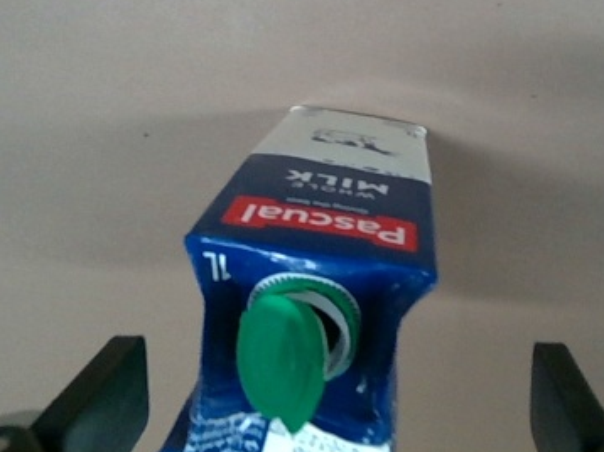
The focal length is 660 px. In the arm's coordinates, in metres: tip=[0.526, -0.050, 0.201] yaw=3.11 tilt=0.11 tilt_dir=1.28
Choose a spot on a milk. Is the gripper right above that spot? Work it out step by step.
Milk: at (318, 277)
Going straight down, the gripper lands at: (342, 362)
Gap right in the image ~ -0.007 m
Gap up in the image ~ 0.022 m
Image right, in the arm's axes = (cos(yaw), sin(yaw)) = (cos(3.11), sin(3.11)) = (-1.000, 0.032)
Image up, in the arm's axes = (-sin(yaw), cos(yaw)) = (-0.032, -1.000)
Move = gap right * image right + gap up * image up = -0.007 * (-1.000, 0.032) + 0.022 * (-0.032, -1.000) = (0.006, -0.022) m
Goal = tip + move = (0.526, -0.050) + (0.006, -0.022) = (0.532, -0.072) m
Distance to move = sqrt(0.006**2 + (-0.022)**2) = 0.023 m
Lined up (within 0.02 m)? 0.023 >= 0.02, so no
